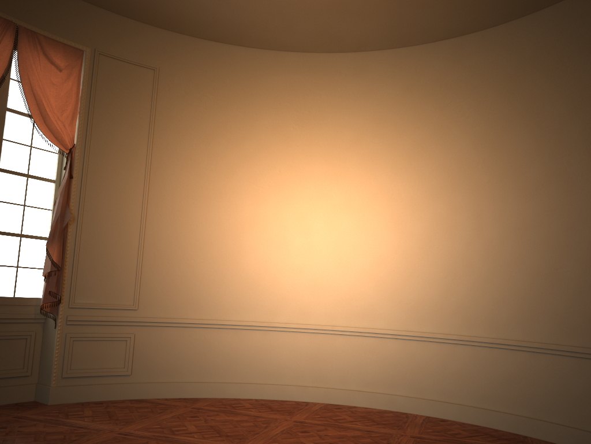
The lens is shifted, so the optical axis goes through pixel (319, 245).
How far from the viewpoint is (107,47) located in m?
5.69

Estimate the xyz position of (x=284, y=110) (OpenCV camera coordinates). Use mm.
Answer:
(-426, -1674, 6360)

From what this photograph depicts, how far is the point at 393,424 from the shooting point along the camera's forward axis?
5.08 metres

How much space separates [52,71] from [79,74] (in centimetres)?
27

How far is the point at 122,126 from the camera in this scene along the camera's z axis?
5.74 m

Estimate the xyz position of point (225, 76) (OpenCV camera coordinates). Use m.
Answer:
(-1.15, -2.08, 6.29)

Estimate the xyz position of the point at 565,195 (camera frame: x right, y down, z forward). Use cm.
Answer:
(234, -48, 486)

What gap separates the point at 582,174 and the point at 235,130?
3.84 m

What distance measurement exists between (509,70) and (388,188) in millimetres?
1793

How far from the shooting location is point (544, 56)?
17.0 feet

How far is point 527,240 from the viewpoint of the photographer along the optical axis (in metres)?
5.11

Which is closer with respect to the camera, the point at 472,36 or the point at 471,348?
the point at 471,348

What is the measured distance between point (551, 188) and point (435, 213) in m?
1.25

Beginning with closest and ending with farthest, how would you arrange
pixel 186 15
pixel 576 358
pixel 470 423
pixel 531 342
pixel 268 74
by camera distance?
pixel 576 358 < pixel 531 342 < pixel 470 423 < pixel 186 15 < pixel 268 74

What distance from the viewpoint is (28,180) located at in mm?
5290

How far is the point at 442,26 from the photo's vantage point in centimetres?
569

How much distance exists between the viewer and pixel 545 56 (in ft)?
17.0

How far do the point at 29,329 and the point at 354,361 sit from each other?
3495 millimetres

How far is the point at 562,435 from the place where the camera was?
462 centimetres

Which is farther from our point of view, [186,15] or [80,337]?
[186,15]

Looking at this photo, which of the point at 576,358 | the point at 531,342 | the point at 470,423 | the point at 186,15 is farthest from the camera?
the point at 186,15

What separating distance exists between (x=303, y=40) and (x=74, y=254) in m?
3.57
